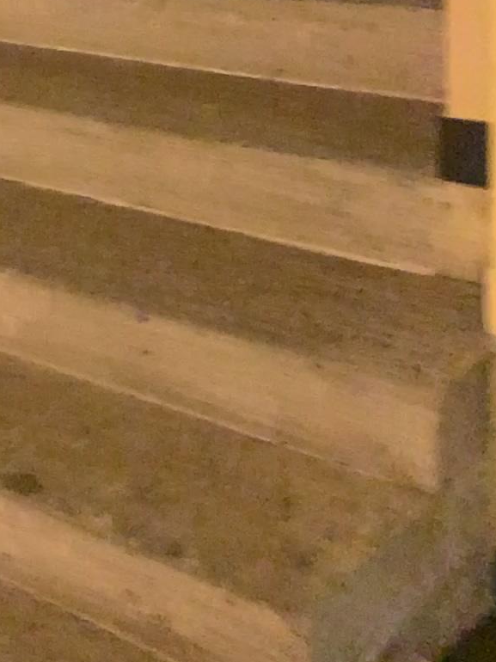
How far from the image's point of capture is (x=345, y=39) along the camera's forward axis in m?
2.32

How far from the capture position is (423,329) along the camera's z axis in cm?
195

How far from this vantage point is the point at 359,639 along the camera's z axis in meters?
1.80

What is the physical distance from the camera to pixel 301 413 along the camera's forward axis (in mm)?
1931

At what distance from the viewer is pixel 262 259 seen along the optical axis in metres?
2.16

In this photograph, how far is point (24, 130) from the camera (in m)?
2.46

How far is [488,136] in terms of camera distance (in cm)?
191

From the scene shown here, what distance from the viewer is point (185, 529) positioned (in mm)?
1834

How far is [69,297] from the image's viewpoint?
7.03 feet
